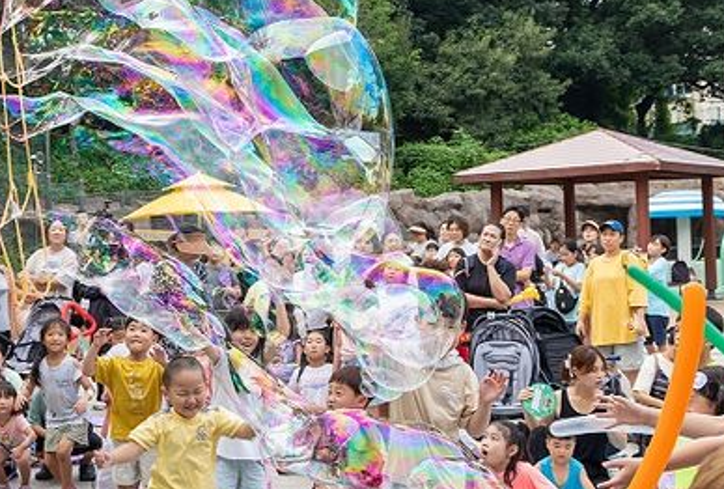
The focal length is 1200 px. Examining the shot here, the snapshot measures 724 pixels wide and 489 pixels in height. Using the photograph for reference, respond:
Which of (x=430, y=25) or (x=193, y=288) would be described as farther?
(x=430, y=25)

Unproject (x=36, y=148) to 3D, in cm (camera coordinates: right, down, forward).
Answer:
(-451, -133, 1623)

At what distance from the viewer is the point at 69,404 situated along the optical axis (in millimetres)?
7935

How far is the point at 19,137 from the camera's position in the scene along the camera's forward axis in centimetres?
807

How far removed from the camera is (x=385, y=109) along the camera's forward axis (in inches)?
254

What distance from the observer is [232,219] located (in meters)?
6.34

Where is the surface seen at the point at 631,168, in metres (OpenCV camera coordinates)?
(4.38, -1.25, 19.95)

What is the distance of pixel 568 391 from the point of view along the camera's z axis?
7.22 m

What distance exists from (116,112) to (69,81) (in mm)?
566

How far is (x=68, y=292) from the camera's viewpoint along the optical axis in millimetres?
10458

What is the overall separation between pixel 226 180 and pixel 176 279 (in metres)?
0.63

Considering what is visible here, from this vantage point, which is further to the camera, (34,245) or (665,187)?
(665,187)

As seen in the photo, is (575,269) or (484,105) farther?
(484,105)

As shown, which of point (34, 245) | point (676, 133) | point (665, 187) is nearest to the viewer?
point (34, 245)

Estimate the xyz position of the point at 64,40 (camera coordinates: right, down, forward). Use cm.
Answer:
(-183, -125, 718)

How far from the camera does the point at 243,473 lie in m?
6.28

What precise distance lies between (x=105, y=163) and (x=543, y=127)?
3015 cm

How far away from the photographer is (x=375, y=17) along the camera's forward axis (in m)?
33.7

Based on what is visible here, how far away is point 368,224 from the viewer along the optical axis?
243 inches

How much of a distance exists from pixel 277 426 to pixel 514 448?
1.13 metres

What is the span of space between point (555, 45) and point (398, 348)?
3601 centimetres

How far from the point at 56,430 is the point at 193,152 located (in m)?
2.51

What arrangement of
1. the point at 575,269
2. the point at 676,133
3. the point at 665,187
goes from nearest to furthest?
the point at 575,269 → the point at 665,187 → the point at 676,133
